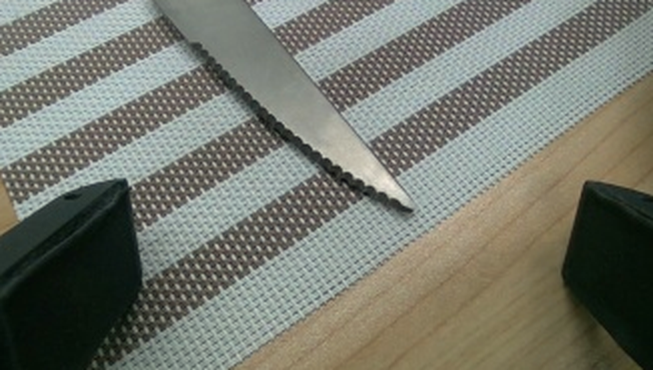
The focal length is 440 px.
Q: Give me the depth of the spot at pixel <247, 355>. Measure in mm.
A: Approx. 87mm
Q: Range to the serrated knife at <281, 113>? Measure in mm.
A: Approx. 110mm
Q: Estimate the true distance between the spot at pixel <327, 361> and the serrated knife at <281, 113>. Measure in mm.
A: Approx. 60mm
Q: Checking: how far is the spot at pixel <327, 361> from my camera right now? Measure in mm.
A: Approx. 87mm
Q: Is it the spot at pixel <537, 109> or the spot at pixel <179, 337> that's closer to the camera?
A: The spot at pixel <179, 337>
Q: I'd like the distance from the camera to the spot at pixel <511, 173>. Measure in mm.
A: Approx. 106mm
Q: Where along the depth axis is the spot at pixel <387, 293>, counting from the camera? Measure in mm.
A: Approx. 93mm
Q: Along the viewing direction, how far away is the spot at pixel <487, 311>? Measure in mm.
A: Approx. 92mm
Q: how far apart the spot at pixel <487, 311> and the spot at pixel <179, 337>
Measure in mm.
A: Approx. 65mm
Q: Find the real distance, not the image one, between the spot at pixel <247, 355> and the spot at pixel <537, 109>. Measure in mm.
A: Approx. 94mm
